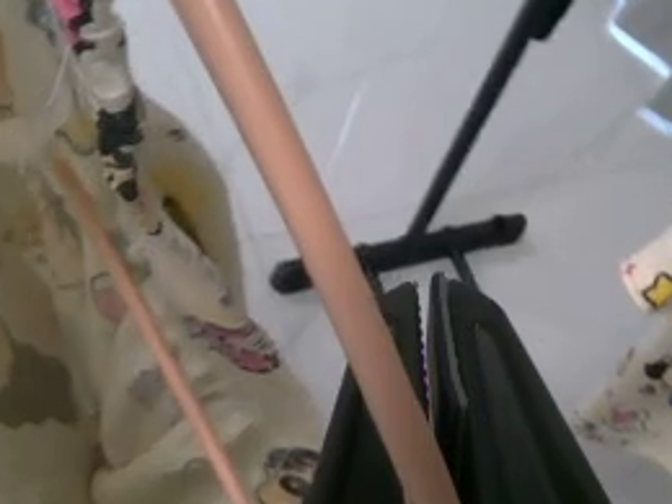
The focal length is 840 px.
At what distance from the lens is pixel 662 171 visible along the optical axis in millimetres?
1458

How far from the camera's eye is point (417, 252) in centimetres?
123.2

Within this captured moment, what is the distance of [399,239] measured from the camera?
122.9 cm

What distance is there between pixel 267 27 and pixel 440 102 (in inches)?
12.41

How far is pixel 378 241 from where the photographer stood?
1.26m

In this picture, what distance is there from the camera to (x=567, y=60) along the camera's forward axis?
155.0cm

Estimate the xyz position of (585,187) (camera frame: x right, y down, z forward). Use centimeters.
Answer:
(42.1, -10.7, 140.7)

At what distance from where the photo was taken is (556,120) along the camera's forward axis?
4.831ft

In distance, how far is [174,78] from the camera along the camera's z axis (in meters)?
1.33

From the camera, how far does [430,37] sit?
4.924ft

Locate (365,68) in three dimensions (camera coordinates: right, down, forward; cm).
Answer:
(5.2, -30.5, 143.3)

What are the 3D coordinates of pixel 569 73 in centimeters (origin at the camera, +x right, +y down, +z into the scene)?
(42.7, -32.2, 153.6)

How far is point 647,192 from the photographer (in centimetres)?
142.8
